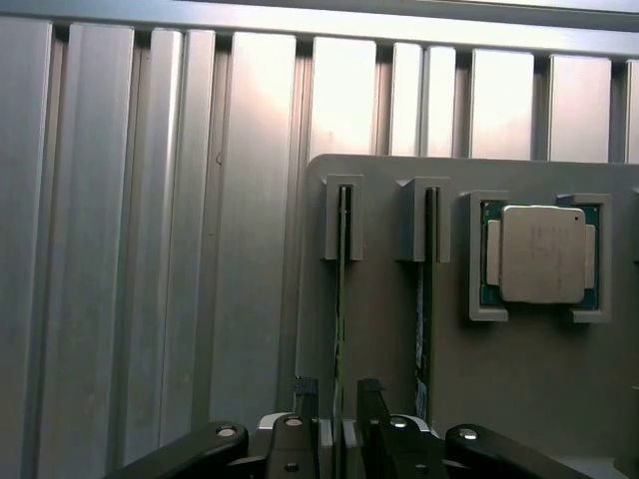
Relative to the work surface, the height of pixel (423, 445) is 9.1 cm.
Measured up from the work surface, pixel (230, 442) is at 9.0 cm.
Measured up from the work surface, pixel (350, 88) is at 0.0 cm.
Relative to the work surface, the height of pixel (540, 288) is 2.1 cm.
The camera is 19.0 cm above the work surface.
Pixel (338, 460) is 2.4 cm above the work surface.
